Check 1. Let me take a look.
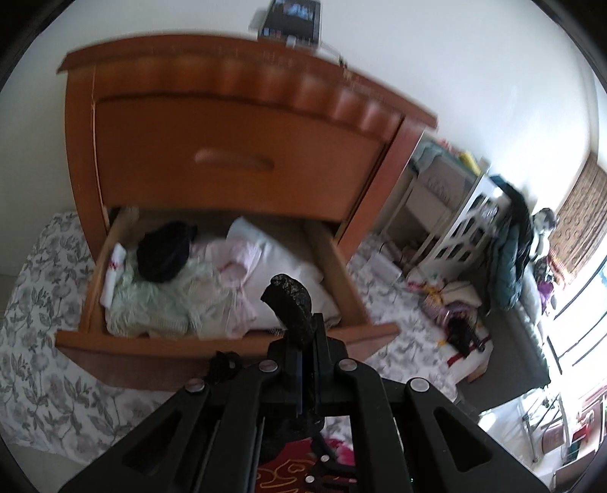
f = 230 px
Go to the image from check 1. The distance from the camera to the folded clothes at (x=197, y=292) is 0.26m.
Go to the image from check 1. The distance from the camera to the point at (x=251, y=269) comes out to 0.29m.
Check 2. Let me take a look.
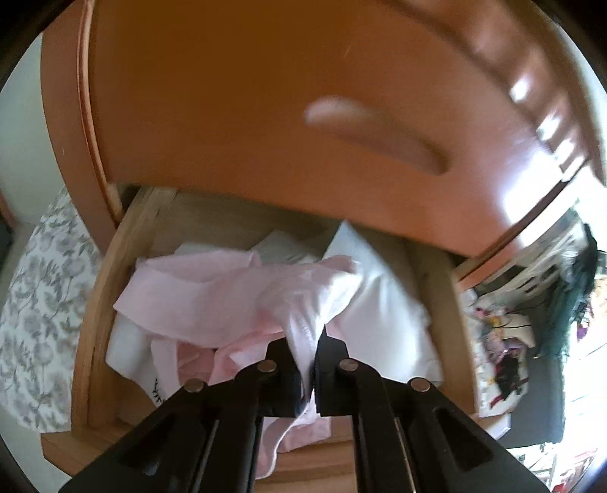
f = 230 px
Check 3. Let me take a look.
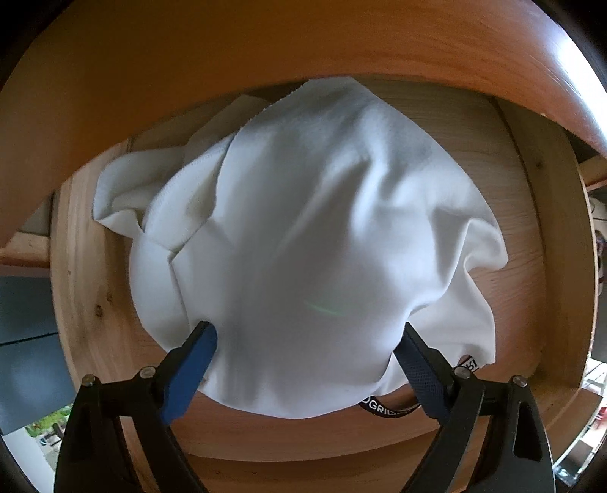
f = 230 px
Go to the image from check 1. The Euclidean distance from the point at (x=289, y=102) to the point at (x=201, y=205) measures 0.17m.
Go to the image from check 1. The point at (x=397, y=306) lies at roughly 0.68m from the camera.
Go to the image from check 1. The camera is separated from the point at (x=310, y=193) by 0.32m.
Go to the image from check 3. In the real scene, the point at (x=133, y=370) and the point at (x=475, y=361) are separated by 0.26m, point to point.
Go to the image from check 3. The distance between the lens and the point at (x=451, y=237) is 0.10m.
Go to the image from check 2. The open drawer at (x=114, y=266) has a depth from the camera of 0.13m.
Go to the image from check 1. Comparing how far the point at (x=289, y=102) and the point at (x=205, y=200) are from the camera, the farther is the point at (x=205, y=200).
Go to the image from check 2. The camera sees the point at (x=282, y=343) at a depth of 0.09m.
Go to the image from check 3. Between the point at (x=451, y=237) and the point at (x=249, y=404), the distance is 0.13m.
